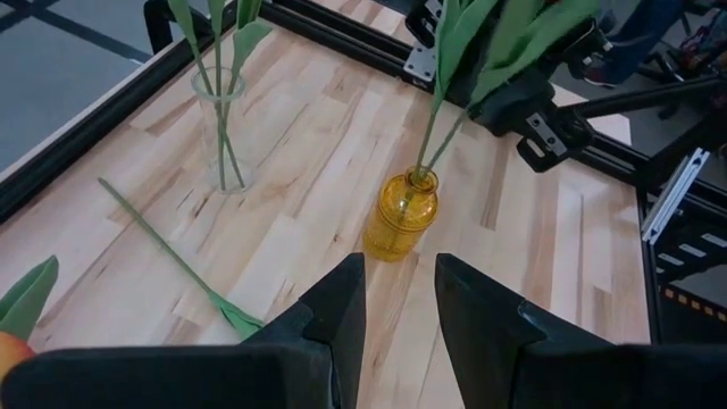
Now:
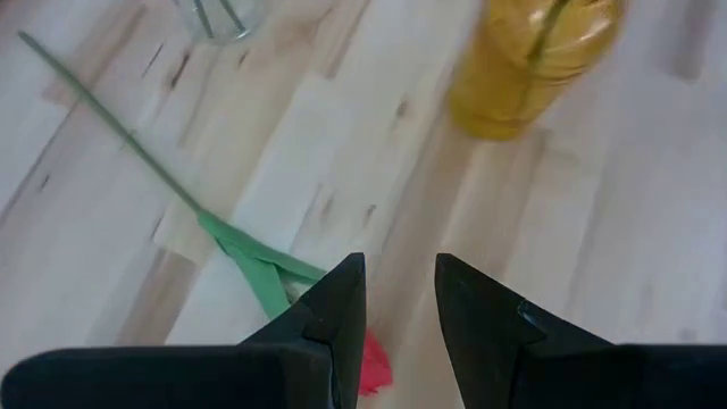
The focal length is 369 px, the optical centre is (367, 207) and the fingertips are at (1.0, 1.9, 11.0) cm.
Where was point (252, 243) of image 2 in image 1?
[242, 312]
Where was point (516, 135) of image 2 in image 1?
[400, 257]
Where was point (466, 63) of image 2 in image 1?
[371, 218]
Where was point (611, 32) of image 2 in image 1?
[433, 212]
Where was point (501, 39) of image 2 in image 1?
[385, 212]
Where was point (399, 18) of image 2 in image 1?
[335, 188]
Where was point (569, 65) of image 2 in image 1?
[417, 226]
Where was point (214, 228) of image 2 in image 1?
[219, 302]
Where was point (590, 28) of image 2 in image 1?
[425, 210]
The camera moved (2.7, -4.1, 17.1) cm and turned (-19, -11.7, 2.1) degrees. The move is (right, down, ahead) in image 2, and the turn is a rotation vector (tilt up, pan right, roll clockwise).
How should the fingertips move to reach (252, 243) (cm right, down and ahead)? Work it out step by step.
Same point in image 1: (242, 312)
Lens distortion: small
Without the rotation = (242, 312) rotated by (19, 11.7, -2.1) degrees = (327, 188)
Shift in x = 327 - 252 = 75 px
Pixels from centre = 327 - 367 = -40 px
Depth = (focal length · move right - pixels from centre · move ahead) / shift = (369 · 2.7 - (-40) · 17.1) / 75 = (996.3 - (-684)) / 75 = 1680.3 / 75 = 22.4 cm
Right of the camera = (x - centre x) · depth / focal length = (252 - 367) · 22.4 / 369 = -7.0 cm
Down from the camera = (y - centre y) · depth / focal length = (243 - 207) · 22.4 / 369 = 2.2 cm
Offset = (right, down, depth) - fingertips = (-7.0, 2.2, 22.4) - (1.0, 1.9, 11.0) = (-8.0, 0.3, 11.4) cm
Between the fingers? no
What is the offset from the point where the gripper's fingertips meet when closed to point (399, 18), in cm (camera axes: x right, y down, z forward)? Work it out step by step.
Same point in image 1: (335, 188)
Lens distortion: small
Without the rotation = (335, 188) rotated by (19, 11.7, -2.1) degrees = (409, 57)
Shift in y = 57 - 18 = 39 px
Pixels from centre = 57 - 207 = -150 px
Depth = (focal length · move down - pixels from centre · move ahead) / shift = (369 · (-4.1) - (-150) · 17.1) / 39 = (-1512.9 - (-2565)) / 39 = 1052.1 / 39 = 27.0 cm
Right of the camera = (x - centre x) · depth / focal length = (399 - 367) · 27.0 / 369 = 2.3 cm
Down from the camera = (y - centre y) · depth / focal length = (18 - 207) · 27.0 / 369 = -13.8 cm
Offset = (right, down, depth) - fingertips = (2.3, -13.8, 27.0) - (1.0, 1.9, 11.0) = (1.3, -15.7, 16.0) cm
Between the fingers? no
